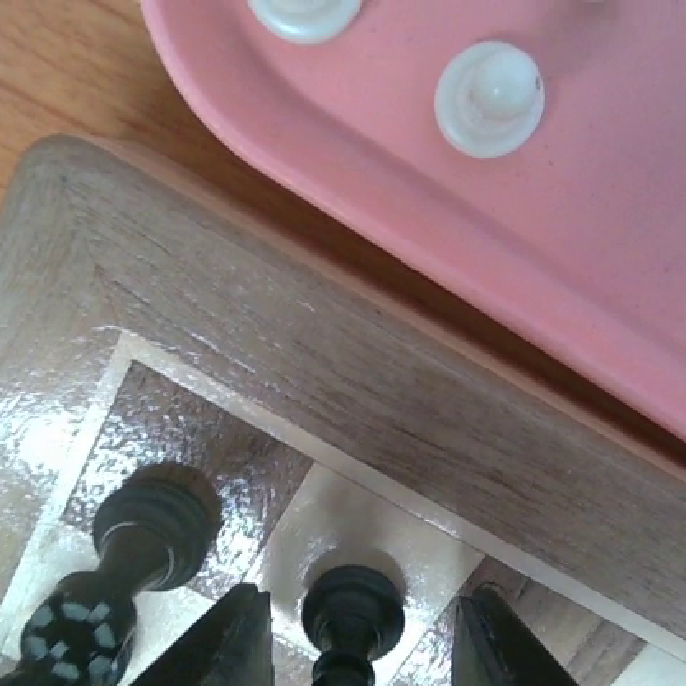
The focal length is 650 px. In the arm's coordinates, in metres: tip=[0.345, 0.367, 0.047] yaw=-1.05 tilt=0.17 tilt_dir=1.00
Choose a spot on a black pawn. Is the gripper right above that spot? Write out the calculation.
Black pawn: at (354, 607)
Going straight down, the gripper lands at: (368, 622)
Error right in the picture ≈ -0.002 m
Error up in the picture ≈ 0.002 m
Picture right, in the arm's axes = (cos(yaw), sin(yaw)) = (cos(-1.05), sin(-1.05)) = (0.498, -0.867)
Picture up, in the arm's axes = (-sin(yaw), cos(yaw)) = (0.867, 0.498)
Move = error right × picture right + error up × picture up = -0.002 × (0.498, -0.867) + 0.002 × (0.867, 0.498) = (0.001, 0.003) m
Target = tip + move = (0.345, 0.367) + (0.001, 0.003) = (0.346, 0.370) m
Length of the move = √(0.001² + 0.003²) = 0.003 m
Lined up (within 0.02 m)? 0.003 < 0.02, so yes
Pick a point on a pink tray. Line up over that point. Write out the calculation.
Pink tray: at (680, 237)
Going straight down, the gripper lands at: (368, 622)
Error right in the picture ≈ 0.047 m
Error up in the picture ≈ 0.054 m
Picture right, in the arm's axes = (cos(yaw), sin(yaw)) = (cos(-1.05), sin(-1.05)) = (0.498, -0.867)
Picture up, in the arm's axes = (-sin(yaw), cos(yaw)) = (0.867, 0.498)
Move = error right × picture right + error up × picture up = 0.047 × (0.498, -0.867) + 0.054 × (0.867, 0.498) = (0.070, -0.014) m
Target = tip + move = (0.345, 0.367) + (0.070, -0.014) = (0.415, 0.353) m
Length of the move = √(0.070² + (-0.014)²) = 0.071 m
Lined up before the move (within 0.02 m)? 0.071 ≥ 0.02, so no
